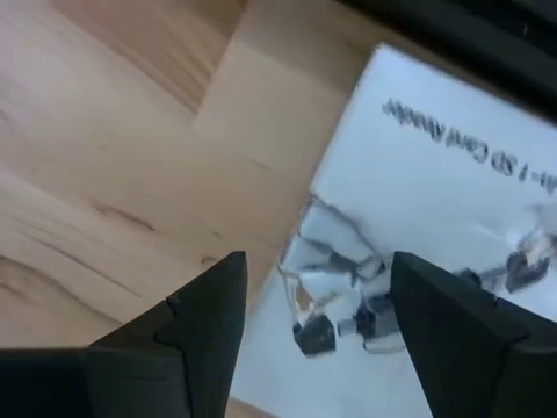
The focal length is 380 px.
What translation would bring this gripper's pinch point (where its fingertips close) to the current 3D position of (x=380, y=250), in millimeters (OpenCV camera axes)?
(17, -5, 4)

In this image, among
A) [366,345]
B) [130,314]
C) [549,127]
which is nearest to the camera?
[549,127]

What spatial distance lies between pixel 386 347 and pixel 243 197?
0.221 ft

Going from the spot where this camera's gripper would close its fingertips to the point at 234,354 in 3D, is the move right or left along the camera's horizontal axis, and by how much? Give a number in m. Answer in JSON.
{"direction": "left", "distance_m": 0.024}

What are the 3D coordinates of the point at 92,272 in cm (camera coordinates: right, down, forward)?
(-6.9, 2.4, 14.3)

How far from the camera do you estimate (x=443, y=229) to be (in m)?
0.108

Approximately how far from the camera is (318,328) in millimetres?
121

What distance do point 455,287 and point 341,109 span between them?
6.3 centimetres

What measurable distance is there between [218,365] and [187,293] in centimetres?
1.6

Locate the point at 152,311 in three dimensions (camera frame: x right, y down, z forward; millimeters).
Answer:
(-23, 19, 70)

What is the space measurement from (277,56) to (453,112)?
5.5 cm

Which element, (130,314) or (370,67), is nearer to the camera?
(370,67)

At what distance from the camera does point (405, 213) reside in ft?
0.358

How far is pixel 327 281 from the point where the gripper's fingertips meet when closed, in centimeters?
1.0

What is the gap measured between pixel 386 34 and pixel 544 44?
0.136 feet

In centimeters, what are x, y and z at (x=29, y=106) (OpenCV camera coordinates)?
(-8.4, -3.5, 13.0)

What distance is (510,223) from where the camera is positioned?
10.5 cm

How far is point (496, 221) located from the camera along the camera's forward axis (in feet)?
0.347

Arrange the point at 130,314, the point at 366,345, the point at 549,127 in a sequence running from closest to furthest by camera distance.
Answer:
1. the point at 549,127
2. the point at 366,345
3. the point at 130,314

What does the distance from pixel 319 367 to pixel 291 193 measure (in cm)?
5.8

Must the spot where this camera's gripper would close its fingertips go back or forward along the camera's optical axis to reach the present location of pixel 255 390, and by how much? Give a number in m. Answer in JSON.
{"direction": "forward", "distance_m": 0.021}

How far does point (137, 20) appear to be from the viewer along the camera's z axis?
0.119 m

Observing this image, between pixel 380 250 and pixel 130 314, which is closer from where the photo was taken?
pixel 380 250

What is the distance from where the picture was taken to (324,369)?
0.407 feet

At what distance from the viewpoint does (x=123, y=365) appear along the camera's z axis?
0.135 feet

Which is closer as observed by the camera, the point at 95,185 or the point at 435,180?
the point at 435,180

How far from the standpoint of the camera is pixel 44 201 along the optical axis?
0.138m
